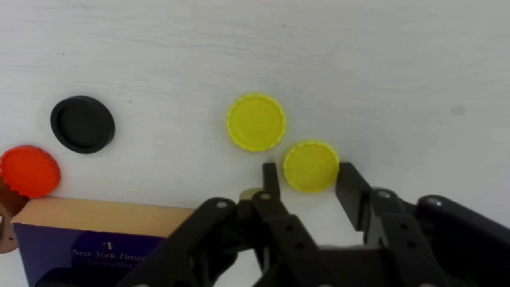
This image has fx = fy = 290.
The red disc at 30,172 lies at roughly 0.170 m from the camera.
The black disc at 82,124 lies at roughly 0.159 m from the camera.
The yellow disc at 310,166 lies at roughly 0.162 m from the camera.
